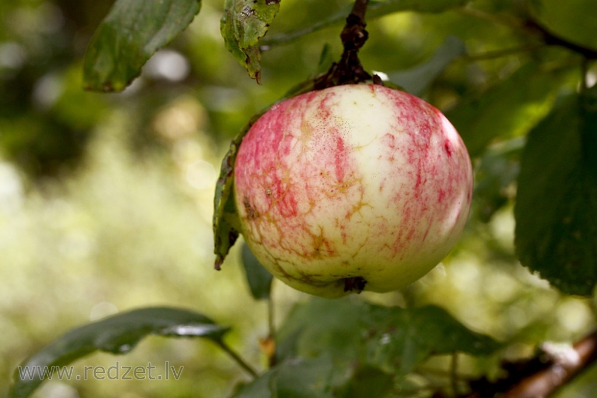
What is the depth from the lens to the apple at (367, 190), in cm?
73.7
